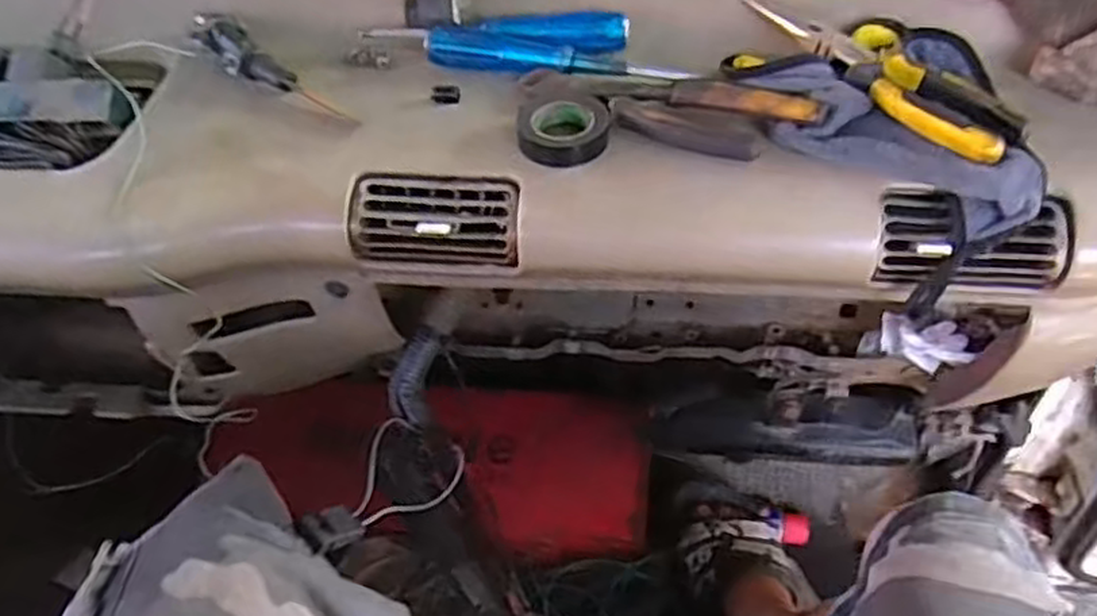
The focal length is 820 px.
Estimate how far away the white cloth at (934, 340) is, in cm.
63.0
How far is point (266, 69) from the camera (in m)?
0.58
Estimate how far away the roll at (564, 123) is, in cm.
53.6
